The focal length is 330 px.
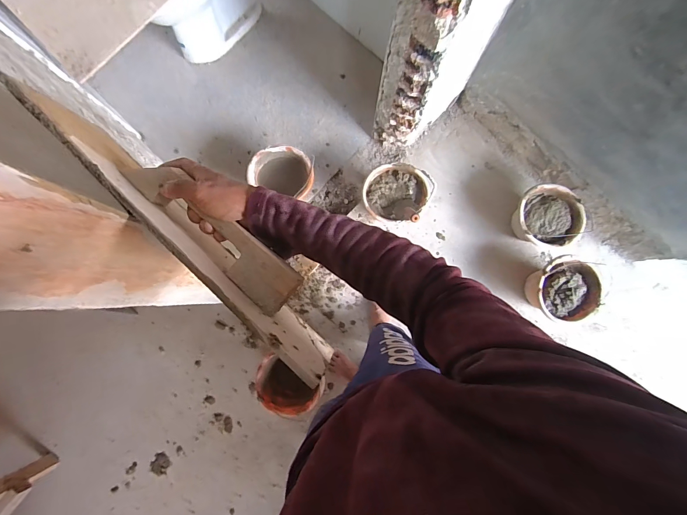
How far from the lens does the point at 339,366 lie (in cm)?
128.6

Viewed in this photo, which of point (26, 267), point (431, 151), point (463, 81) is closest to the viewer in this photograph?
point (26, 267)

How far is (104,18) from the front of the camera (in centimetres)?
108.9

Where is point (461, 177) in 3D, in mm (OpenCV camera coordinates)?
(510, -344, 1414)

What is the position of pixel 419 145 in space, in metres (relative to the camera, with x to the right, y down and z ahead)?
(0.334, -0.493, 1.439)

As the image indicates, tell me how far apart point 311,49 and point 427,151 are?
0.72 m

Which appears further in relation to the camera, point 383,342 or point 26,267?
point 383,342

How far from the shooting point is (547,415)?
18.5cm

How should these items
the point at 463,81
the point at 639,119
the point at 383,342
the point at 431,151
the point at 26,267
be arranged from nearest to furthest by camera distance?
the point at 26,267, the point at 383,342, the point at 639,119, the point at 463,81, the point at 431,151

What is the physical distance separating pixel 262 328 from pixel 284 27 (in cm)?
166.3

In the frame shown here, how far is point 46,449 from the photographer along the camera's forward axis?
4.126 ft

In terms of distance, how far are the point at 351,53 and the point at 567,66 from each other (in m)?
0.90

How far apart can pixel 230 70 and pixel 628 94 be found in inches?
59.16

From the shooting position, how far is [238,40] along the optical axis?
1.52 metres

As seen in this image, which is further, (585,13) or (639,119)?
(639,119)

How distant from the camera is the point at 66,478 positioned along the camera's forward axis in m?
1.23

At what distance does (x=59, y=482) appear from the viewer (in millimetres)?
1221

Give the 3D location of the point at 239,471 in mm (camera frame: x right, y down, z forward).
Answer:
(-404, 836, 1278)

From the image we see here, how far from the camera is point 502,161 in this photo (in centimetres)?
143.4

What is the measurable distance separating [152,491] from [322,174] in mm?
1427

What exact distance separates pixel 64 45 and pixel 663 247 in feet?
7.37

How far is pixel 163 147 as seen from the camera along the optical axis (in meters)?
1.48

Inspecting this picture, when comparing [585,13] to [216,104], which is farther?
[216,104]
